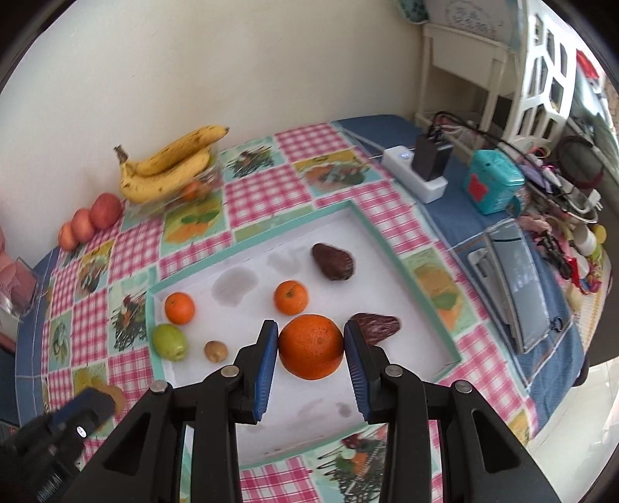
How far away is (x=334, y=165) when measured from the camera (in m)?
0.376

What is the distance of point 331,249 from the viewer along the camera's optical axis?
0.831 ft

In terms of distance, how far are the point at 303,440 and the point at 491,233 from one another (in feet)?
0.990

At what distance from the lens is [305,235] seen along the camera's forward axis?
30.0 cm

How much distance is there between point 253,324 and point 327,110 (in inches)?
18.45

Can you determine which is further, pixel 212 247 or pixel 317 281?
pixel 212 247

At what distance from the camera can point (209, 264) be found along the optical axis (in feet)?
0.892

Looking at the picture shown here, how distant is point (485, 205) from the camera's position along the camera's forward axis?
0.947 feet

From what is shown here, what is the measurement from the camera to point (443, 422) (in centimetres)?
6.1

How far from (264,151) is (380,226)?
0.278m

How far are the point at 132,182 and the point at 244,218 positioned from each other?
0.217 metres

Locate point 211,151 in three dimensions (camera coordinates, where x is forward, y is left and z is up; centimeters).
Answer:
(34.6, 16.5, 19.4)

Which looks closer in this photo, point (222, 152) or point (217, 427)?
point (217, 427)

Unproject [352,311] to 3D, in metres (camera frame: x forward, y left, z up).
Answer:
(0.244, -0.046, -0.048)

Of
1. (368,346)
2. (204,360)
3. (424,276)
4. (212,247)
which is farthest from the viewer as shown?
(212,247)

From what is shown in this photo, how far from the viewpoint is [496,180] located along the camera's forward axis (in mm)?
247

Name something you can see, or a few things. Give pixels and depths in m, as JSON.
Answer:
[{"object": "teal box", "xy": [495, 185], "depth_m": 0.254}, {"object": "green fruit", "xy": [170, 341], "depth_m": 0.209}, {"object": "white power strip", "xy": [414, 177], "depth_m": 0.315}, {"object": "tray", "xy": [240, 319], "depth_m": 0.250}, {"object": "small kiwi", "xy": [215, 351], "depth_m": 0.215}]

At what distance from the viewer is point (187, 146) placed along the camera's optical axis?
0.316 m
